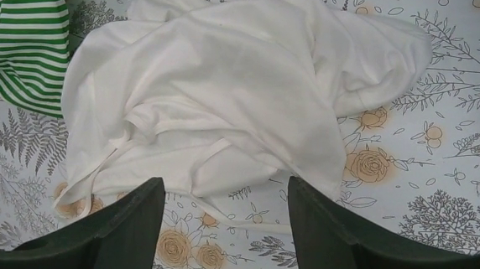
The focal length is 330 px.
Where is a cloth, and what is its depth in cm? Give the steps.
Pixel: (206, 96)
Opposite edges: (237, 225), (251, 0)
Apparent size = √((251 - 237)² + (225 - 0)²) = 225 px
Physical size ≈ 19.7 cm
Distance = focal length · physical size / apparent size = 330 · 19.7 / 225 = 28.9 cm
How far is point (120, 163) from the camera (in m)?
0.352
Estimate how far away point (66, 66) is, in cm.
32.5
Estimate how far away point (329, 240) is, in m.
0.088
